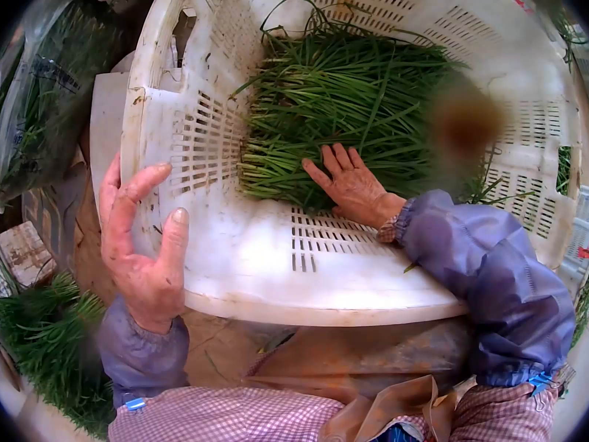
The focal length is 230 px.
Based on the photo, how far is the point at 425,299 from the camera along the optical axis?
185 mm

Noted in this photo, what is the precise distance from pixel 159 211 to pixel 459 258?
10.95 inches

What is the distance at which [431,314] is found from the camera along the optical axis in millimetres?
180

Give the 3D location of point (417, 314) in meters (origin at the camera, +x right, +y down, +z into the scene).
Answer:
(0.116, 0.088, 0.178)

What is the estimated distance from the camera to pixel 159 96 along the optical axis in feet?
0.456

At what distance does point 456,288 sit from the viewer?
184 mm

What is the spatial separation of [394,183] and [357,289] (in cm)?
27.6

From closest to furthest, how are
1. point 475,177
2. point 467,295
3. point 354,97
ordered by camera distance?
point 467,295, point 354,97, point 475,177

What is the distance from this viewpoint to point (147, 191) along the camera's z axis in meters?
0.134

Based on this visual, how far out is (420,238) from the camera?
0.221m

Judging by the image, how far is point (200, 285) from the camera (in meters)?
0.173

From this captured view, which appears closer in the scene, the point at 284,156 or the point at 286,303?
the point at 286,303

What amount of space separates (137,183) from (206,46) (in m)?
0.192

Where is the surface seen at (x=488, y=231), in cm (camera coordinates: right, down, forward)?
(19.8, 1.0, 16.7)

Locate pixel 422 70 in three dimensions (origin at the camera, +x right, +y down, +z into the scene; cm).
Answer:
(27.7, -32.7, 34.8)

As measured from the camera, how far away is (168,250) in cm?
13.9

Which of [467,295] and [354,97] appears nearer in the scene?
[467,295]

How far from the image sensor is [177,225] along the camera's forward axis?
0.481 ft

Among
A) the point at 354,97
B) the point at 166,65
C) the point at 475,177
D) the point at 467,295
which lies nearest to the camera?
the point at 166,65

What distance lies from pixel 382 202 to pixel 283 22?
0.430m

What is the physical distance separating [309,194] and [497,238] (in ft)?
1.028

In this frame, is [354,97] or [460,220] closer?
[460,220]

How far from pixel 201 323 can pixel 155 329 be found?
1.783ft
